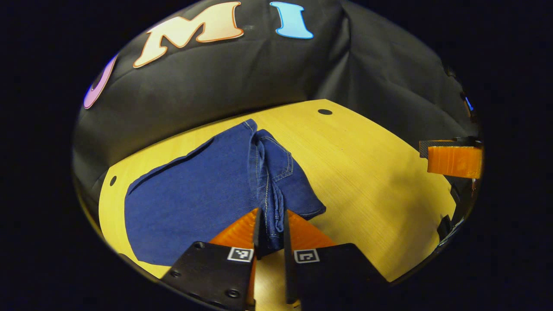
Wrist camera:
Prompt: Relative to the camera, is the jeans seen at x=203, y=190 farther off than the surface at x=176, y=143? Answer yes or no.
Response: No

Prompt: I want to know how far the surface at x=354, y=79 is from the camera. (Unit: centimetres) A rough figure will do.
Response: About 38cm

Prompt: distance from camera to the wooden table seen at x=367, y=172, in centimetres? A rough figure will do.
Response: About 24cm

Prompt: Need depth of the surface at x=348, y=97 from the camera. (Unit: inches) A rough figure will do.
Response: About 18in

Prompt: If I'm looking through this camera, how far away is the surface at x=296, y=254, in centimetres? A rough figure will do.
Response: About 6cm

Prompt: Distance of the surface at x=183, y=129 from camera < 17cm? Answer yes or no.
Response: No

